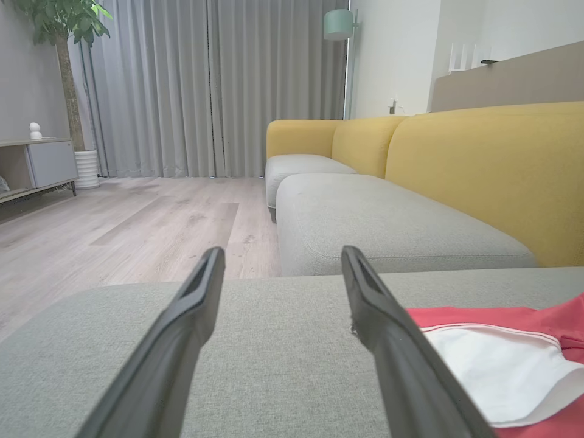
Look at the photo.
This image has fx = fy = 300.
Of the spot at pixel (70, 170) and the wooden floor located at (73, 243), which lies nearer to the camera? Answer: wooden floor located at (73, 243)
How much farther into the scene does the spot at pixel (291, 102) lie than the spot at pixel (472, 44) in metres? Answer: 1.81
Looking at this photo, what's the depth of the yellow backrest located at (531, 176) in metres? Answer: 0.76
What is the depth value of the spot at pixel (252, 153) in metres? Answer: 3.64
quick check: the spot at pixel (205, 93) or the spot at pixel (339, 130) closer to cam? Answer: spot at pixel (339, 130)
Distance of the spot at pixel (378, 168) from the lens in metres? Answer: 1.75
